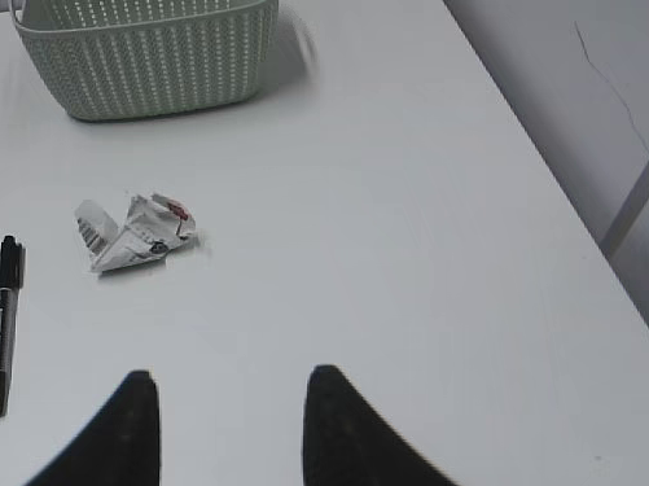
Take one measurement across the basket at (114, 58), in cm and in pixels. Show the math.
Actual size ≈ 17.7 cm
Edge pixels: (33, 60), (264, 60)
Size in pixels = 264 − 33 = 231 px
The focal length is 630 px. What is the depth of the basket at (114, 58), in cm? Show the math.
Distance = focal length × actual size / size in pixels = 630 × 17.7 / 231 = 48.3 cm
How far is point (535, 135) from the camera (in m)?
0.512
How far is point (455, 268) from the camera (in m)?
0.416
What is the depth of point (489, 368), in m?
0.373
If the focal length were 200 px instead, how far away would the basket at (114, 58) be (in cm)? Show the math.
Distance = focal length × actual size / size in pixels = 200 × 17.7 / 231 = 15.3 cm
